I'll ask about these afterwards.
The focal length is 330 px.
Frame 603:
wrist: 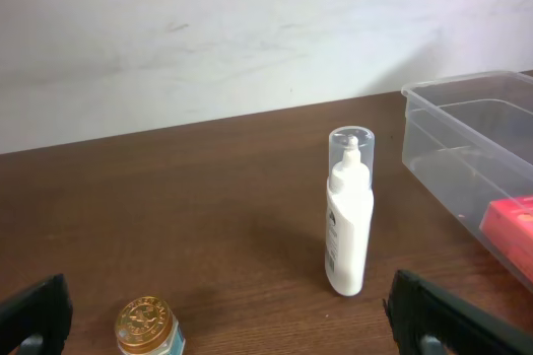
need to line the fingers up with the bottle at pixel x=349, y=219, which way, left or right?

Right.

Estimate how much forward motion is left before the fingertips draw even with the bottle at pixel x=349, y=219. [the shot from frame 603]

11.8 centimetres.

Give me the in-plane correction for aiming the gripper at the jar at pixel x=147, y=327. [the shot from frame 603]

Left by 5.6 centimetres, down by 11.7 centimetres.

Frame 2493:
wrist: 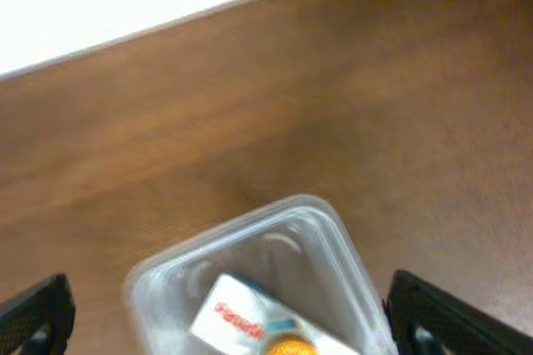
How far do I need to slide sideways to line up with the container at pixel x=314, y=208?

Right by 4.9 centimetres.

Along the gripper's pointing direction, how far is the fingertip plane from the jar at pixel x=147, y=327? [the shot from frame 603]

8.1 centimetres.

